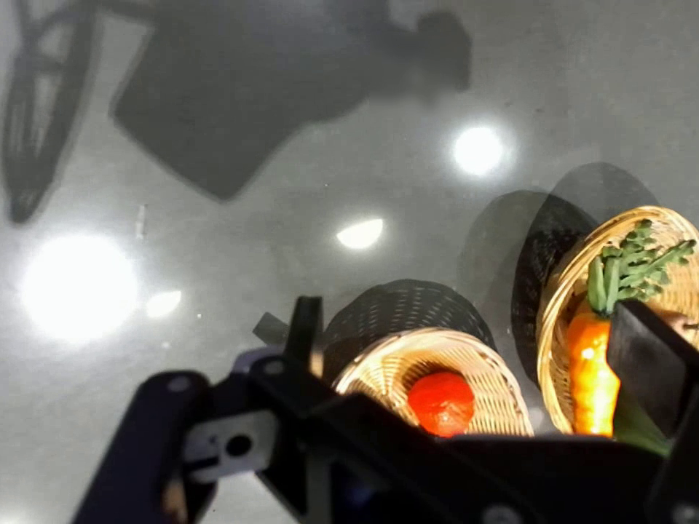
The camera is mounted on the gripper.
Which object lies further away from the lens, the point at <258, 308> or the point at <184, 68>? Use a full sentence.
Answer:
In terms of distance to the camera, between the point at <258, 308> and the point at <184, 68> the larger belongs to the point at <258, 308>.
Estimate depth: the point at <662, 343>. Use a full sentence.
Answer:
The picture puts the point at <662, 343> at a depth of 13.0 cm.
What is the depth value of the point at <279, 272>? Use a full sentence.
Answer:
The point at <279, 272> appears at a camera distance of 34.9 cm.
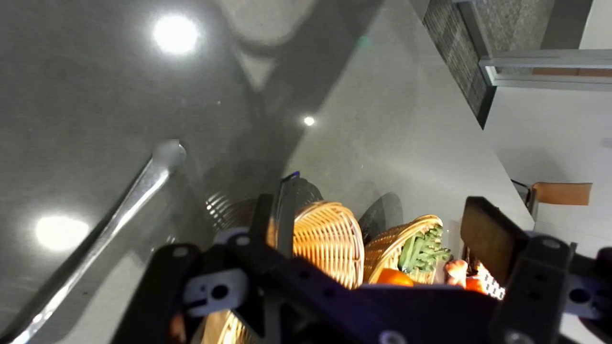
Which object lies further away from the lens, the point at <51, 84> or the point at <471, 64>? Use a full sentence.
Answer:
In terms of distance to the camera, between the point at <51, 84> and the point at <471, 64> the larger belongs to the point at <471, 64>.
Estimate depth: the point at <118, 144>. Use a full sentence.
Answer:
The picture puts the point at <118, 144> at a depth of 20.5 cm.
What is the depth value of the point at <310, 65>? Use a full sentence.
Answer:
The point at <310, 65> appears at a camera distance of 30.6 cm.
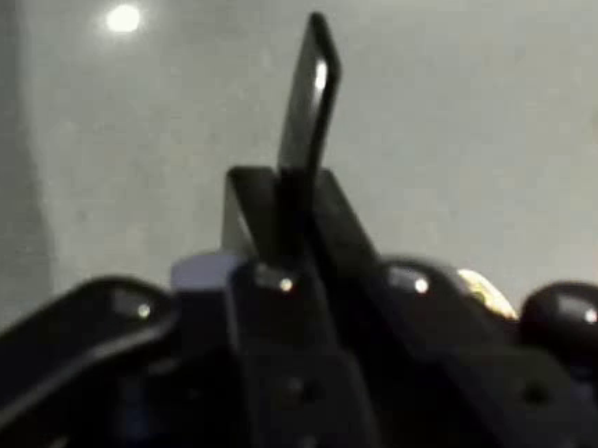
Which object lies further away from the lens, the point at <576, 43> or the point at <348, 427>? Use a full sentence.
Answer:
In terms of distance to the camera, between the point at <576, 43> and the point at <348, 427> the larger belongs to the point at <576, 43>.
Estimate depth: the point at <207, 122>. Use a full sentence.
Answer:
The picture puts the point at <207, 122> at a depth of 39.4 cm.
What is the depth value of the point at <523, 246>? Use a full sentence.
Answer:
The point at <523, 246> appears at a camera distance of 57.4 cm.
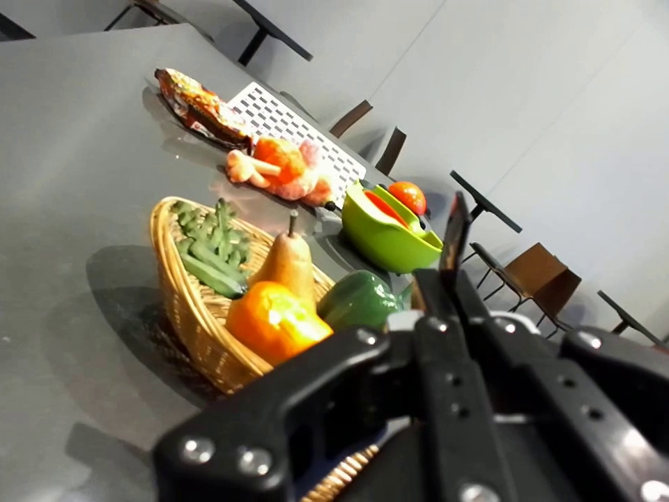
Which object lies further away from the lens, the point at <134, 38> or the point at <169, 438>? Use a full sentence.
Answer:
In terms of distance to the camera, between the point at <134, 38> and the point at <169, 438> the larger belongs to the point at <134, 38>.
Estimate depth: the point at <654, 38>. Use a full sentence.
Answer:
The picture puts the point at <654, 38> at a depth of 277.6 cm.
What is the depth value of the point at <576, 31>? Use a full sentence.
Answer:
The point at <576, 31> appears at a camera distance of 282.8 cm.
